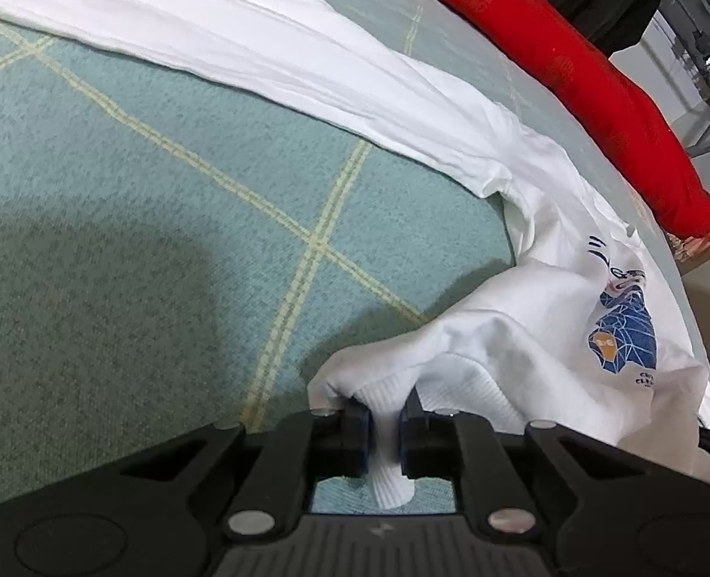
How far is the white long-sleeved sweatshirt at (535,315) to the green checked bedcover at (89,220)?
=> Straight line: 19.7cm.
How far is pixel (311,365) from where the picture was taken?
=> Maybe 14.6cm.
Tell me how far it is between the long red bolster at (535,41) and pixel (487,441).
=> Straight line: 70.3cm.
Distance from pixel (553,81) to pixel (311,365)?
=> Somewhere around 70.3cm.
Let me know the depth of the long red bolster at (535,41).
=> 58.4cm or so.
Find the distance between pixel (318,400) and the camera.
=> 13.0cm, roughly.
